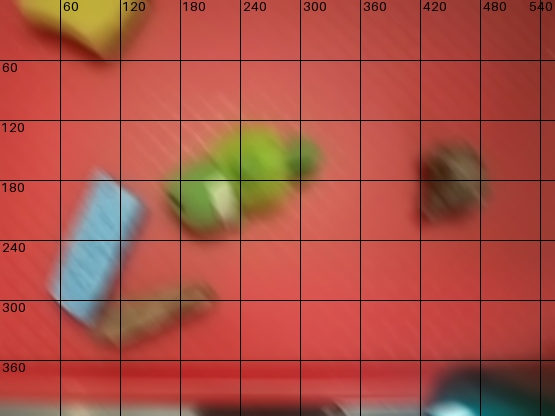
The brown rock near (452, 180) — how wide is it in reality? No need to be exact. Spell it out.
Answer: three centimetres
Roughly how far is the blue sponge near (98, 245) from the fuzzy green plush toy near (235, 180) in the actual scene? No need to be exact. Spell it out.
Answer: seven centimetres
